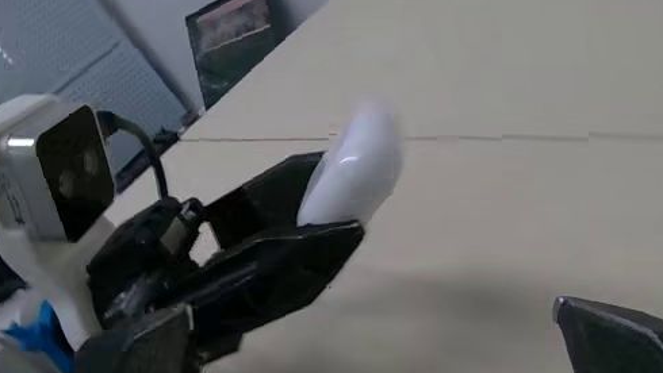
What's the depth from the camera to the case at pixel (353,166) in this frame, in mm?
163 millimeters
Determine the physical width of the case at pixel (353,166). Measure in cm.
2.6 centimeters
